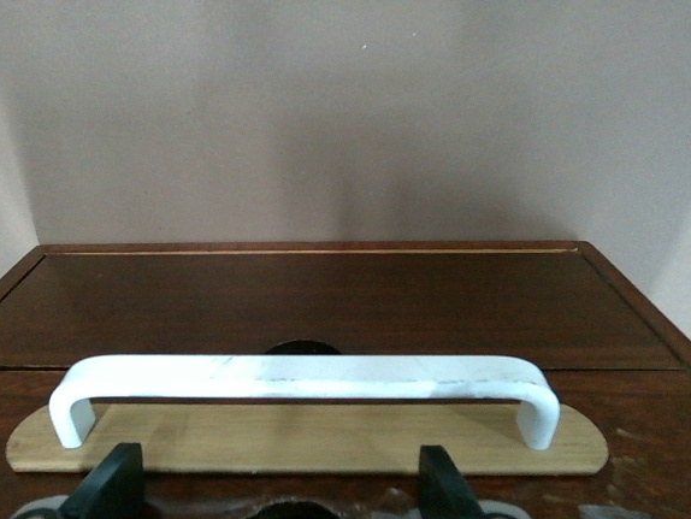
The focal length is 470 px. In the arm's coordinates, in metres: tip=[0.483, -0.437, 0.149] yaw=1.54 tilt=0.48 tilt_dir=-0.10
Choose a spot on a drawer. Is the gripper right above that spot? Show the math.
Drawer: pixel (306, 326)
Spot straight below the gripper: (300, 256)
Error right in the picture ≈ 0.007 m
Error up in the picture ≈ 0.009 m (measured parallel to the ground, though from here the point appears below the landing spot)
Picture right, in the arm's axes = (cos(yaw), sin(yaw)) = (cos(1.54), sin(1.54)) = (0.031, 1.000)
Picture up, in the arm's axes = (-sin(yaw), cos(yaw)) = (-1.000, 0.031)
Move = error right × picture right + error up × picture up = 0.007 × (0.031, 1.000) + 0.009 × (-1.000, 0.031) = (-0.009, 0.007) m
Target = tip + move = (0.483, -0.437) + (-0.009, 0.007) = (0.474, -0.430) m
Length of the move = √((-0.009)² + 0.007²) = 0.011 m
Lined up (within 0.02 m)? 0.011 < 0.02, so yes
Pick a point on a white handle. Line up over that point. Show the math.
White handle: pixel (302, 383)
Spot straight below the gripper: (300, 256)
Error right in the picture ≈ 0.010 m
Error up in the picture ≈ 0.043 m (measured parallel to the ground, though from here the point appears below the landing spot)
Picture right, in the arm's axes = (cos(yaw), sin(yaw)) = (cos(1.54), sin(1.54)) = (0.031, 1.000)
Picture up, in the arm's axes = (-sin(yaw), cos(yaw)) = (-1.000, 0.031)
Move = error right × picture right + error up × picture up = 0.010 × (0.031, 1.000) + 0.043 × (-1.000, 0.031) = (-0.043, 0.011) m
Target = tip + move = (0.483, -0.437) + (-0.043, 0.011) = (0.440, -0.426) m
Length of the move = √((-0.043)² + 0.011²) = 0.044 m
Lined up before the move (within 0.02 m)? 0.044 ≥ 0.02, so no
